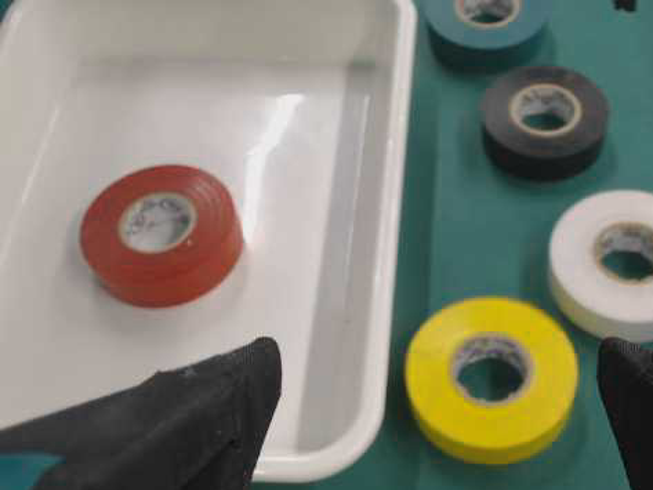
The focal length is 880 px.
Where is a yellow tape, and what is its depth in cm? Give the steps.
Location: (507, 431)
Edges: (406, 381), (576, 381)
Span in the image = 576 − 406 = 170 px
Real span ≈ 7.3 cm
Depth = focal length × real span ÷ span in the image = 880 × 7.3 ÷ 170 = 37.8 cm
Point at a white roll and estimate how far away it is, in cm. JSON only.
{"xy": [649, 309], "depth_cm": 39.5}
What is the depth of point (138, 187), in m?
0.43
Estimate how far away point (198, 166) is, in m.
0.47
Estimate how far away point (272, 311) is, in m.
0.42
